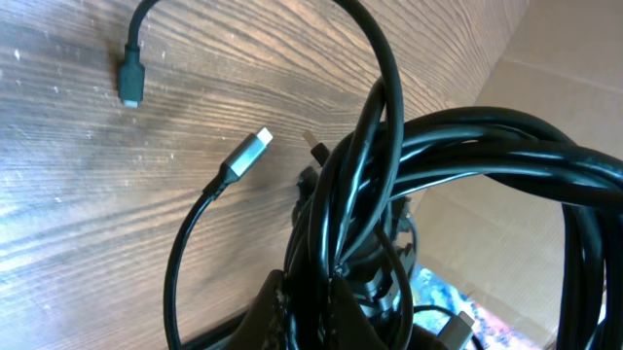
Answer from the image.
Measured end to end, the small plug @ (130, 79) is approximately 3cm.
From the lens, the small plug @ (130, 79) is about 17cm away.
